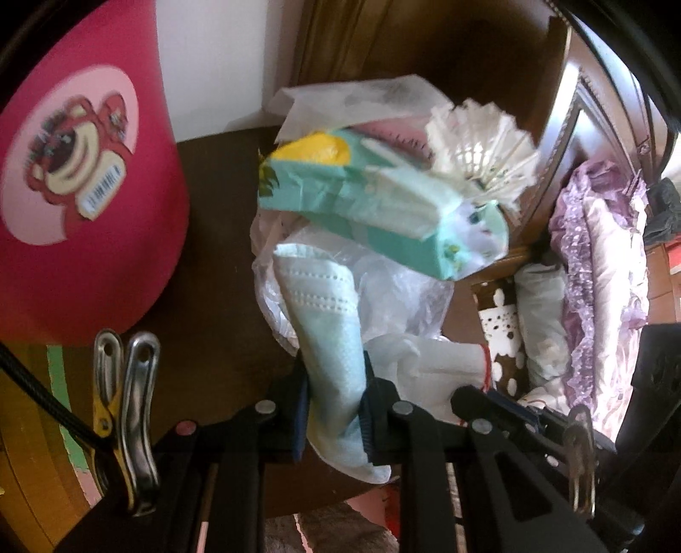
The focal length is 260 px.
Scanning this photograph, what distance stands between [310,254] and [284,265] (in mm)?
11

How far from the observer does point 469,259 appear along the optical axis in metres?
0.13

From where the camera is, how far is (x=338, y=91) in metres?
0.16

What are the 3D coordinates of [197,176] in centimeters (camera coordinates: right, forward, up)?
(-13.6, 22.9, 11.8)

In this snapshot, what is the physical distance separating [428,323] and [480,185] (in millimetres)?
109

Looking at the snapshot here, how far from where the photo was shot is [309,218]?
0.14 meters

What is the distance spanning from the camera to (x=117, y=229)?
8.8cm

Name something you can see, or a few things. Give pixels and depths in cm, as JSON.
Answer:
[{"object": "pale blue face mask", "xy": [328, 323], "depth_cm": 8.8}, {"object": "white shuttlecock", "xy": [481, 153], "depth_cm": 10.8}, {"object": "teal wrapper", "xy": [362, 200], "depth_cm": 11.4}]

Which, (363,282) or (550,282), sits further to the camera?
(550,282)

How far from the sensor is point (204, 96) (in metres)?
0.19

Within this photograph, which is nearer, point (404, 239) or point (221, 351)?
point (404, 239)

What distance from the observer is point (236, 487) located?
0.05 m

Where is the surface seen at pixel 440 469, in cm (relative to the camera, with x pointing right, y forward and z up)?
(2.9, 5.2, -4.6)

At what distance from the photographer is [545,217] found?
0.24 metres

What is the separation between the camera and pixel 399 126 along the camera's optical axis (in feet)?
0.48

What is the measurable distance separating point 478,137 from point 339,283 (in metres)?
0.11

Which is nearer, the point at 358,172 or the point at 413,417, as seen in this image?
the point at 413,417

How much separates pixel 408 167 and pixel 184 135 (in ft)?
0.84
